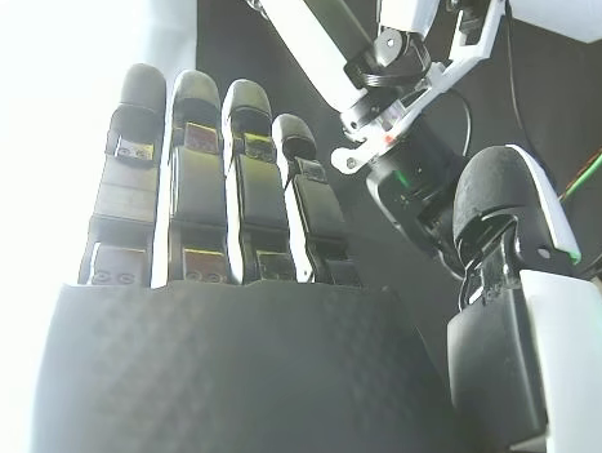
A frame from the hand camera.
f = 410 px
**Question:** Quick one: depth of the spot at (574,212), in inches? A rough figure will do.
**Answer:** 41 in

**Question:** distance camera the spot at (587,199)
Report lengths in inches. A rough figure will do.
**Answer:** 40 in

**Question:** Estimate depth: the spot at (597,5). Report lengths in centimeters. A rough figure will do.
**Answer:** 53 cm

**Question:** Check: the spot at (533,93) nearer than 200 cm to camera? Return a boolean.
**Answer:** true

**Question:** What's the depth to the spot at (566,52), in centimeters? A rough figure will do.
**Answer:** 89 cm

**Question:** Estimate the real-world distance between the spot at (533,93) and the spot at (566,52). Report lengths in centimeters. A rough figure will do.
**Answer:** 11 cm

